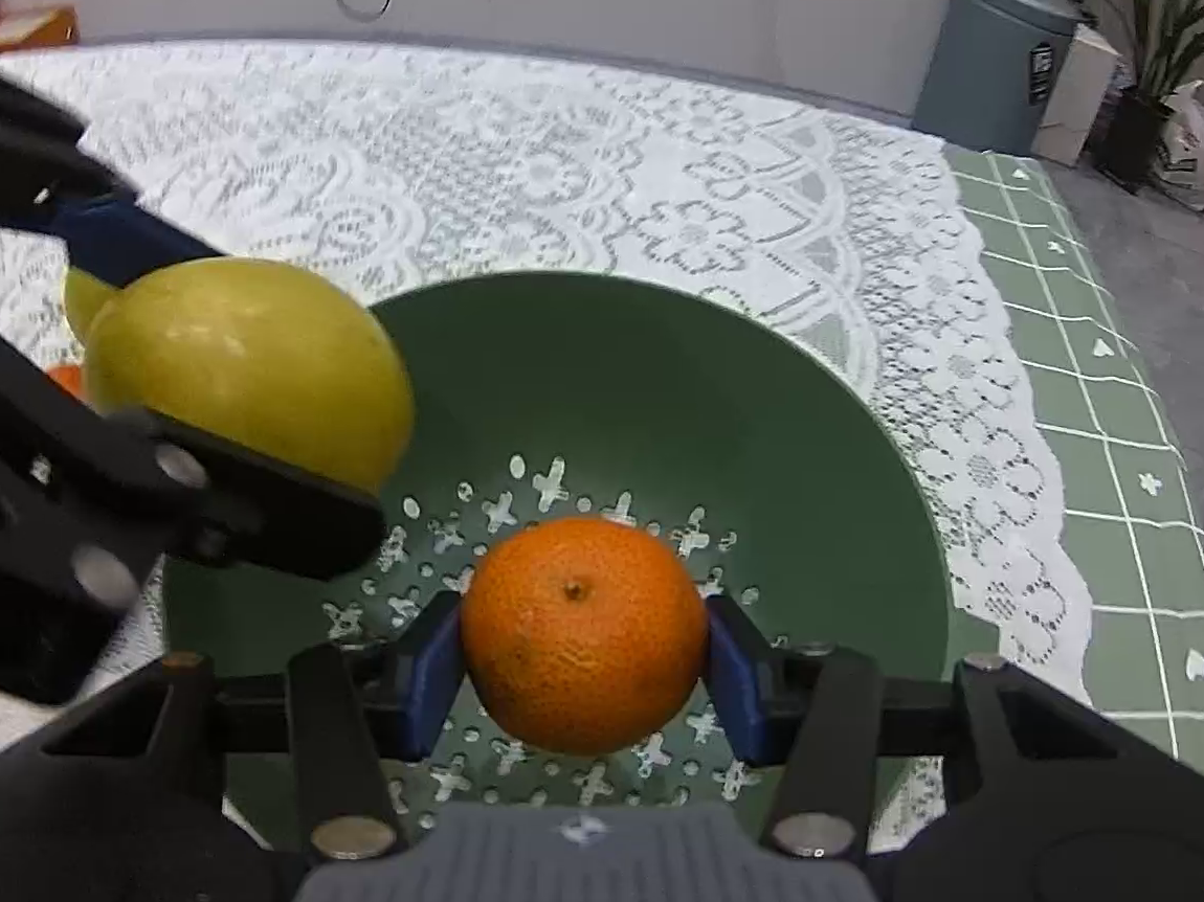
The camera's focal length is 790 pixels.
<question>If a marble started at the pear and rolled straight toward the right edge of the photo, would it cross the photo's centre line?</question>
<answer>yes</answer>
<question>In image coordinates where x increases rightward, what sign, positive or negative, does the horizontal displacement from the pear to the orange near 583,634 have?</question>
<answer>positive</answer>
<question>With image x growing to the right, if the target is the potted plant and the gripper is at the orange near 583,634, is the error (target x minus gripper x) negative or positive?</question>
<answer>positive</answer>
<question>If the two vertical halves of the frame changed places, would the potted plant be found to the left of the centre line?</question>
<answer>yes</answer>
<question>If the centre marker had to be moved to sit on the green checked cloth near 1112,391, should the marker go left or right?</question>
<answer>right</answer>
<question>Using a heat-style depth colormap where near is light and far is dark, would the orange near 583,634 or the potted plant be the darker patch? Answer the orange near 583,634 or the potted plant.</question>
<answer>the potted plant</answer>
